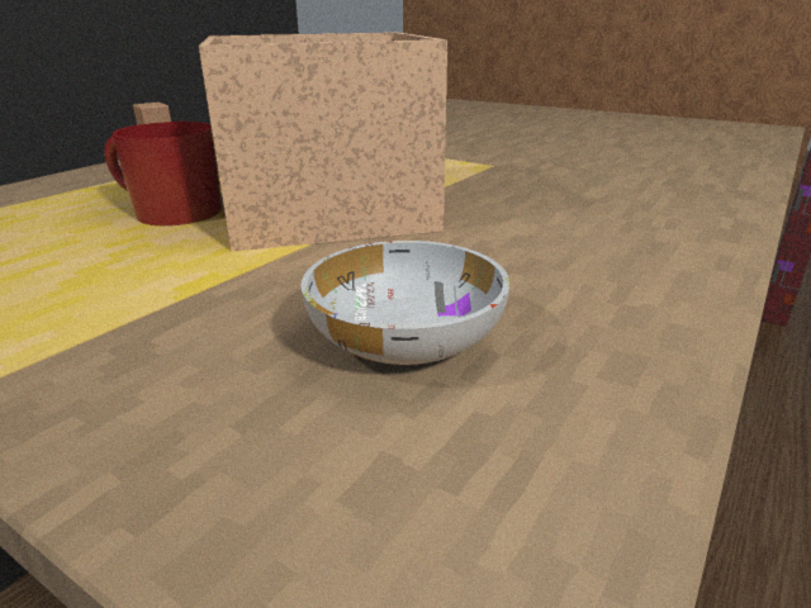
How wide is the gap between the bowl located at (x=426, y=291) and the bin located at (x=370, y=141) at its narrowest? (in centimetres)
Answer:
10.1 centimetres.
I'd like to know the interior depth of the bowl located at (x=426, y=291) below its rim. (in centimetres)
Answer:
2.8 centimetres.
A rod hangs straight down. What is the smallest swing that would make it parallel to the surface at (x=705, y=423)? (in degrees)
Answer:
90°.
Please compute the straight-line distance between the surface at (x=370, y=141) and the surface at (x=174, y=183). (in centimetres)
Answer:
16.4 centimetres.
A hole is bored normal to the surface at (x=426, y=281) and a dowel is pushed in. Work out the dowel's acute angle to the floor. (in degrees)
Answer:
41°.
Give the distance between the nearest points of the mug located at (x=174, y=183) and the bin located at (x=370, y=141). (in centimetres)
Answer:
0.7 centimetres.
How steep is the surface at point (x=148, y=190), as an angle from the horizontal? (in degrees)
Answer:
87°.
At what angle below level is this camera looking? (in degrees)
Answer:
27°.
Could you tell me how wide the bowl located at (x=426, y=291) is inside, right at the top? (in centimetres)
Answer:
9.7 centimetres.
